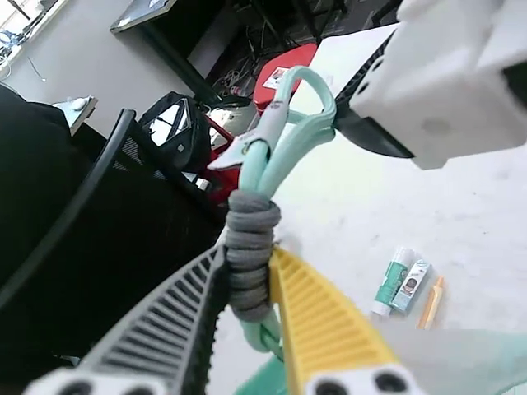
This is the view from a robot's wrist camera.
Which side, right or left, should the arm veer to deliberately nudge the thin orange stick at pixel 431,303?
Answer:
right
Does a push to the left in the image carry the grey wrapped collar at pixel 249,239 away from or toward the green-and-white glue stick at pixel 392,281?
Answer:
away from
Would rotating the camera to the right push the thin orange stick at pixel 431,303 further from the centre of view?
Answer:
no
To stretch a string straight from the camera to one object, which needs the longer string, the grey wrapped collar at pixel 249,239 or the green-and-white glue stick at pixel 392,281?
Answer:
the green-and-white glue stick
To widen the gap between the small flat printed packet at pixel 409,285 and the grey wrapped collar at pixel 249,239 by moving only the small flat printed packet at pixel 409,285, should it be shoved left or right in the image?
Answer:
right
